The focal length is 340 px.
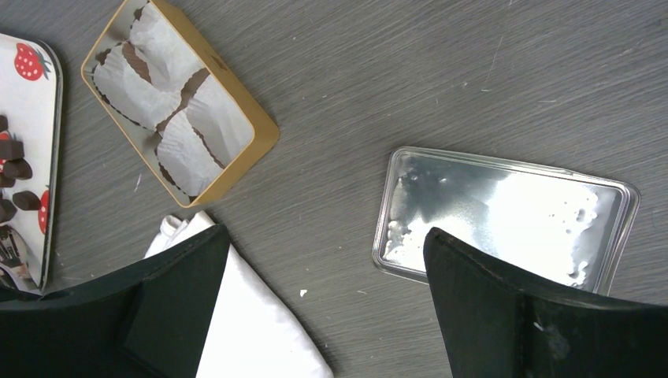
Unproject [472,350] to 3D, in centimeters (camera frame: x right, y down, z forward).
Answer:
(4.2, 4.6, 10.0)

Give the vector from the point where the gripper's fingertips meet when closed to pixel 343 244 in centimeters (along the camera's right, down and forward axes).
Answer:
(1.6, 3.4, 19.6)

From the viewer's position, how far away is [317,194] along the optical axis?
1.134 feet

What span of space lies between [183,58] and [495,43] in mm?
306

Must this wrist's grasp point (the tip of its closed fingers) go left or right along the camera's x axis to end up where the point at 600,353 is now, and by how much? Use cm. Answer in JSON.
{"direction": "right", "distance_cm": 4.7}

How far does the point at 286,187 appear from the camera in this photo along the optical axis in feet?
1.165

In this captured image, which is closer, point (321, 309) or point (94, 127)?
point (321, 309)

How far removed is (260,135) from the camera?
1.014ft

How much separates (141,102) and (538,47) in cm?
39.0

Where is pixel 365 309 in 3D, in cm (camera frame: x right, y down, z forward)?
(3.7, 11.9, 34.8)

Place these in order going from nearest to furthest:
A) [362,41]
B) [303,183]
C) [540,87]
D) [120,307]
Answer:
[120,307] → [540,87] → [362,41] → [303,183]

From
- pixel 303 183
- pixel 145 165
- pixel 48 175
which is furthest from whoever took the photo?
pixel 48 175

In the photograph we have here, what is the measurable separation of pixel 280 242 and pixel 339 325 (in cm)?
10.8

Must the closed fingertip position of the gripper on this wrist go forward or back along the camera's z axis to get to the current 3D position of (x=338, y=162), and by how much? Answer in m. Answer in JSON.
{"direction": "forward", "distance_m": 0.186}

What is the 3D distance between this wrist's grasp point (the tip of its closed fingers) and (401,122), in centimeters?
19.5

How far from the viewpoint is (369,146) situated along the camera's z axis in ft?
1.061

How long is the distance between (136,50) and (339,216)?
28.0 cm

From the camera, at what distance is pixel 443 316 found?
0.410 ft

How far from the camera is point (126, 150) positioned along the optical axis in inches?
16.19

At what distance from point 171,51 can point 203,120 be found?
0.287 feet

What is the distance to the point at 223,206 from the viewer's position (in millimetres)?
381

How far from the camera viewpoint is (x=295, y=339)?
1.168ft

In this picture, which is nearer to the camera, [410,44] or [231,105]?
[410,44]

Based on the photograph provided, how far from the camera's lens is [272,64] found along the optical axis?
340mm

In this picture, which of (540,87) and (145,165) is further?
(145,165)

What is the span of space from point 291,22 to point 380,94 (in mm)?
113

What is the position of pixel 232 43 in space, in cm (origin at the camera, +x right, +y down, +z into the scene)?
(-10.0, -15.4, 35.0)
